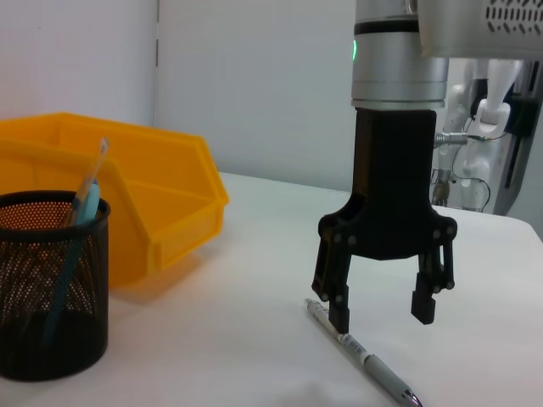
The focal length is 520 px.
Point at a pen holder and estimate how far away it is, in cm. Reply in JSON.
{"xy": [38, 248], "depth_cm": 30.3}
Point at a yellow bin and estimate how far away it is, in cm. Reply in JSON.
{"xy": [161, 186], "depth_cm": 54.2}
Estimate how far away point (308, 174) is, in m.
0.854
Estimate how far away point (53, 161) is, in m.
0.425
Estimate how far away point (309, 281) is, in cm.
49.8
